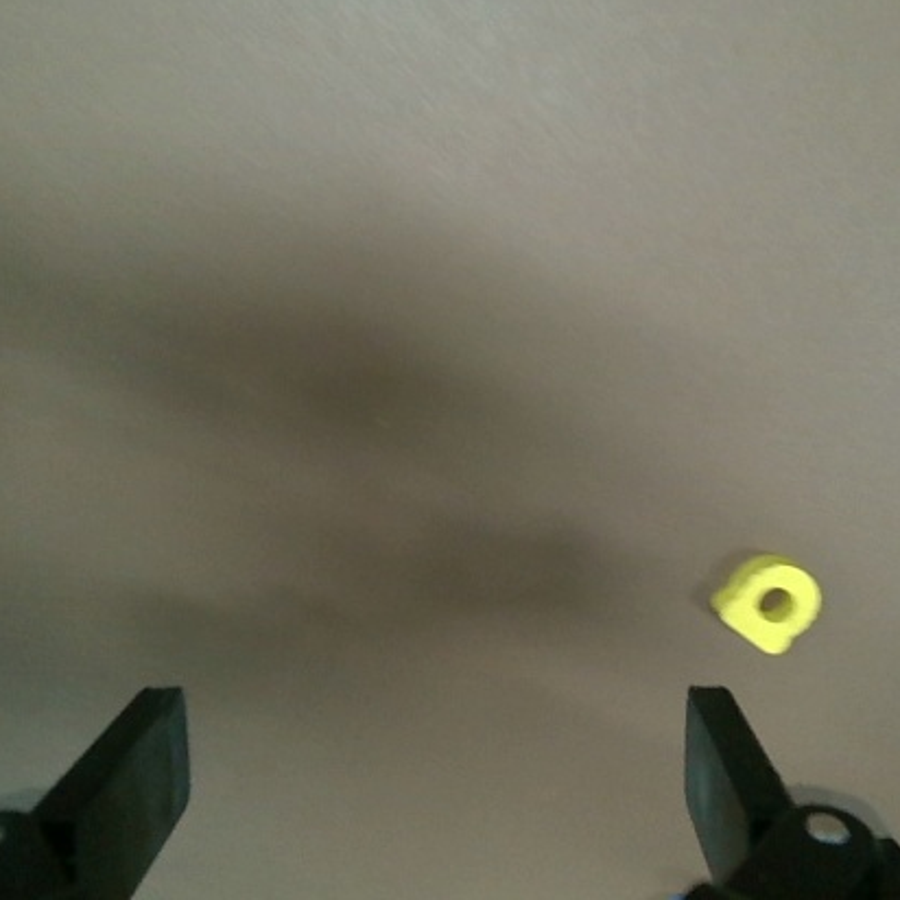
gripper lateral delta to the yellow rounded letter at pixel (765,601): right 88 millimetres
